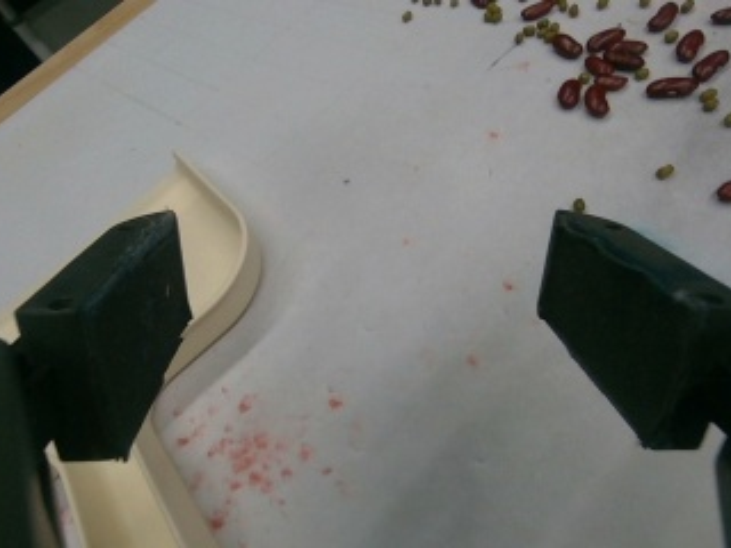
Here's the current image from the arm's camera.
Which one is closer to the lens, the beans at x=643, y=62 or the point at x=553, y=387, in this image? point at x=553, y=387
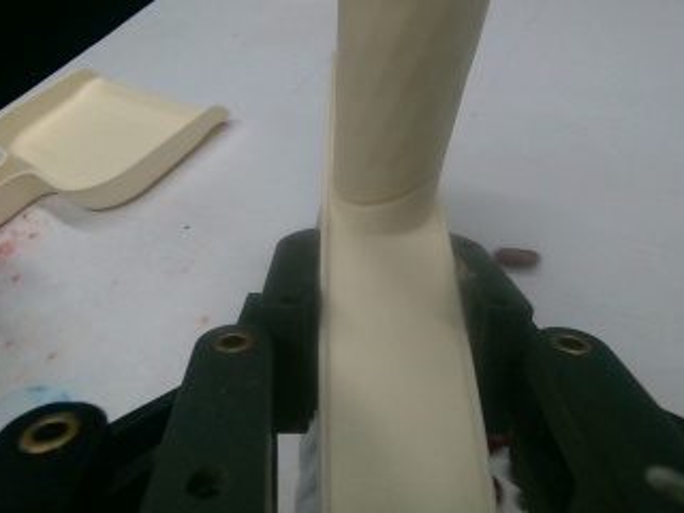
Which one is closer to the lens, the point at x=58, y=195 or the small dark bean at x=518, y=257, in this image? small dark bean at x=518, y=257
